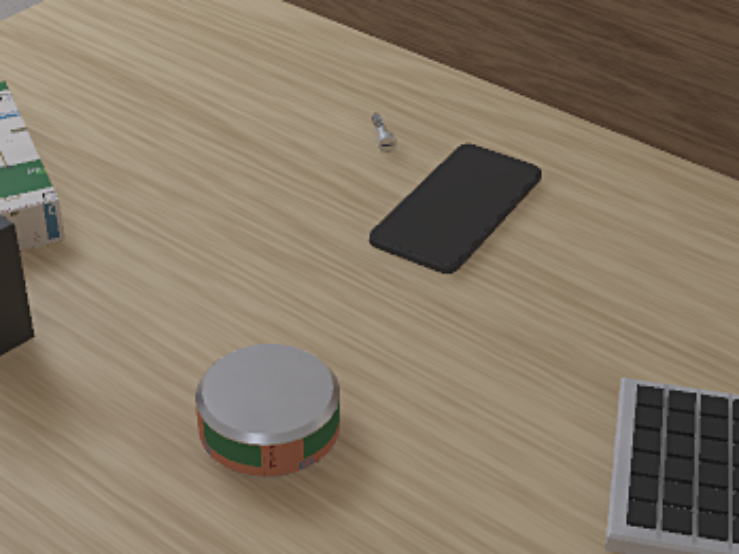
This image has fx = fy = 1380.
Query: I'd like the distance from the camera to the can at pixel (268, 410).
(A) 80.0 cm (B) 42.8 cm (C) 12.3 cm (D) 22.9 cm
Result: A
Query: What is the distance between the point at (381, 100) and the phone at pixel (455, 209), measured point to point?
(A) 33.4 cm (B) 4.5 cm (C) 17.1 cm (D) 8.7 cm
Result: C
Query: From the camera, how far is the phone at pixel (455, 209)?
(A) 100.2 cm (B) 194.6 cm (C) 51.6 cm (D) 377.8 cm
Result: A
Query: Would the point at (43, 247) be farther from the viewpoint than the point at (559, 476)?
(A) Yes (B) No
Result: A
